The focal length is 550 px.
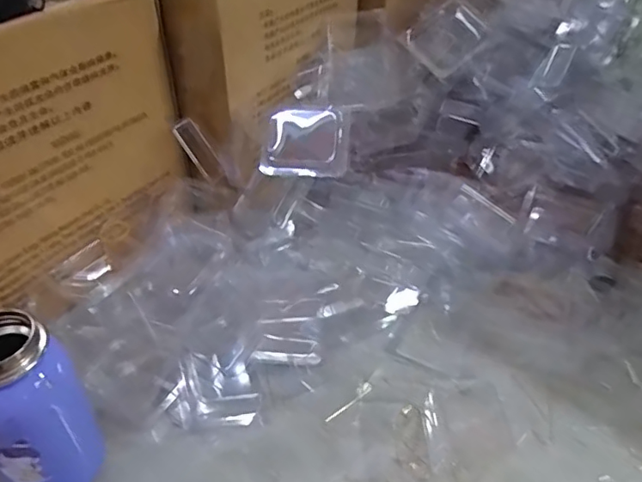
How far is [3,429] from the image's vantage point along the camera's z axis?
12.99 inches

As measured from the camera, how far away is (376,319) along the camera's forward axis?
536mm

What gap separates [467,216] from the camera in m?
0.642

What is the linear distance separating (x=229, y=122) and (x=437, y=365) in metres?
0.315

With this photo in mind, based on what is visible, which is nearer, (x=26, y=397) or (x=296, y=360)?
(x=26, y=397)

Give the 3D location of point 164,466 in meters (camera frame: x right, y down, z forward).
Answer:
(-0.122, 0.177, 0.420)

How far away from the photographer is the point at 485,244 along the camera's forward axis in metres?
0.618

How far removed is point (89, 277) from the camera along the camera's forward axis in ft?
1.833

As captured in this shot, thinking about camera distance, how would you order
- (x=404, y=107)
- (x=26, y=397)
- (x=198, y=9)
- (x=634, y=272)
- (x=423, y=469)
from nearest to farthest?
1. (x=26, y=397)
2. (x=423, y=469)
3. (x=198, y=9)
4. (x=634, y=272)
5. (x=404, y=107)

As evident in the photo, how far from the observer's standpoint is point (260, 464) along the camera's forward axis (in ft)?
1.377

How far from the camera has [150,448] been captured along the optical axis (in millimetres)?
431

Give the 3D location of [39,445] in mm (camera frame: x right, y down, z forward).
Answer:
(-186, 135, 348)

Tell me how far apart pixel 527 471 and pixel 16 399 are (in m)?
0.358

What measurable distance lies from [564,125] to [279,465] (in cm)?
47.1

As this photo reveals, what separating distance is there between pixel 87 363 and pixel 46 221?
0.469 feet

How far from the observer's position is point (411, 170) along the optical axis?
720 millimetres

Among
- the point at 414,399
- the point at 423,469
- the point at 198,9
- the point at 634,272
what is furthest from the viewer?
the point at 634,272

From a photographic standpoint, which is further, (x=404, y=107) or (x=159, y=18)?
(x=404, y=107)

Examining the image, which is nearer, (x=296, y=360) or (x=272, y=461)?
(x=272, y=461)

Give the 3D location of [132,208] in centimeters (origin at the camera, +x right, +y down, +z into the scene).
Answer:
(-20.7, -3.6, 59.5)

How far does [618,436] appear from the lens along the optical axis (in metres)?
0.446

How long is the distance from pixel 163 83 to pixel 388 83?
258 millimetres

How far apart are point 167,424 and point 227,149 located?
0.927 ft
